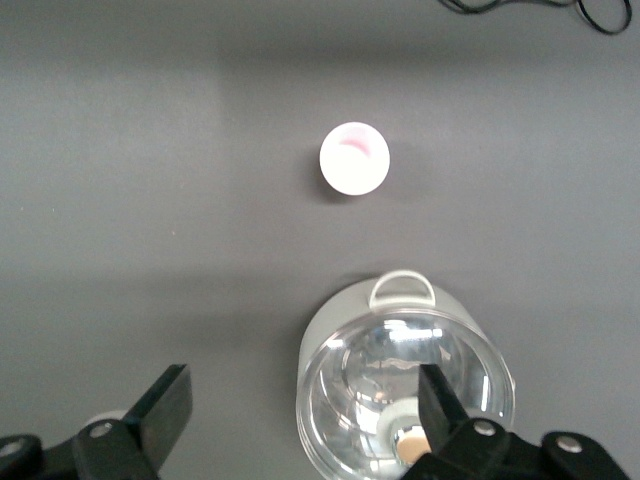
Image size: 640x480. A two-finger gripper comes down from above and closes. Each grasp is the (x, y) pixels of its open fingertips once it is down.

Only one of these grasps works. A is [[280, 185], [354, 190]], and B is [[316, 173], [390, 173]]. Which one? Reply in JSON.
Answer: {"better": "B", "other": "finger_hits_object"}

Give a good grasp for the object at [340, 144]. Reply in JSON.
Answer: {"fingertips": [[315, 165], [389, 170]]}

